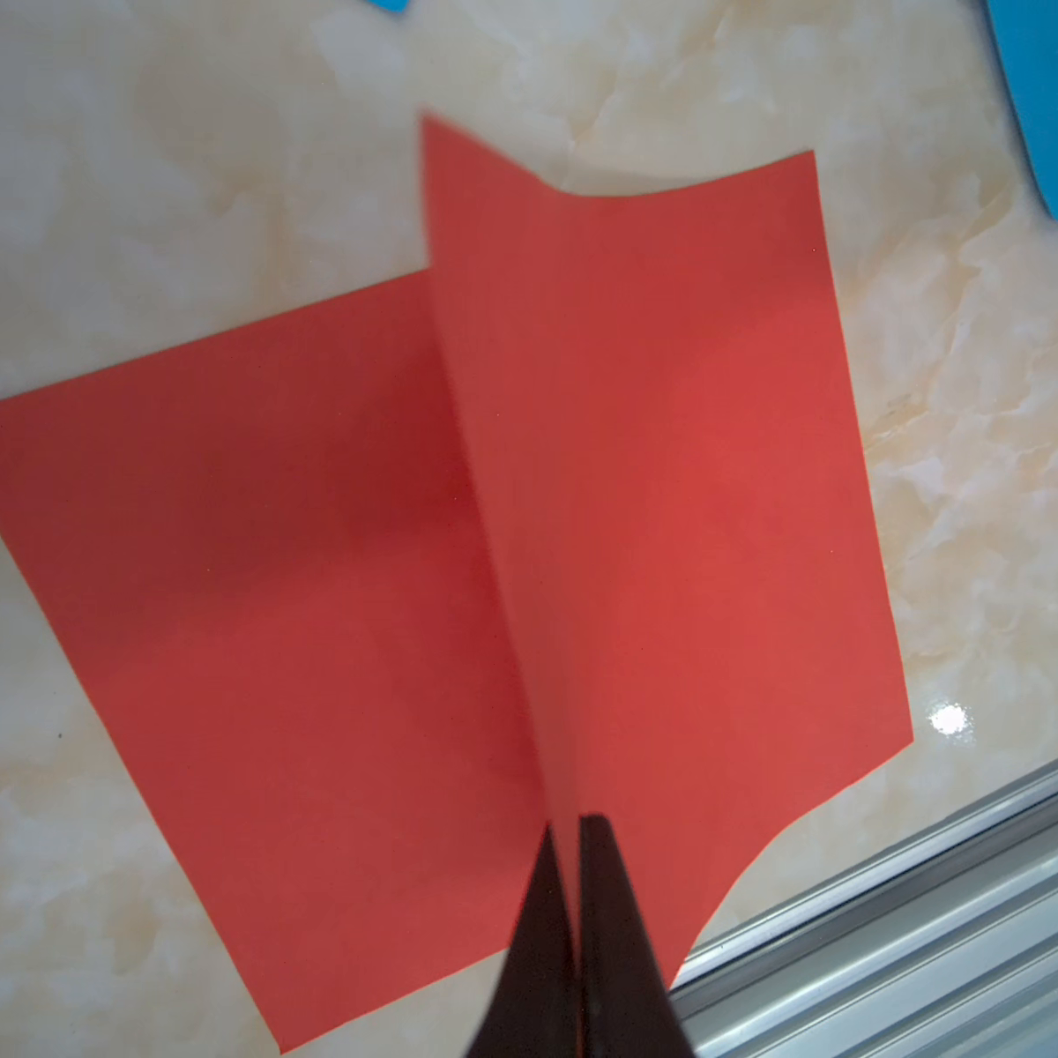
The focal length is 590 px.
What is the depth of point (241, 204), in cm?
14.1
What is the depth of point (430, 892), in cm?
18.6
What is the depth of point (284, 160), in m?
0.142
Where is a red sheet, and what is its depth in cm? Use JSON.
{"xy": [227, 494], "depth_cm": 15.2}
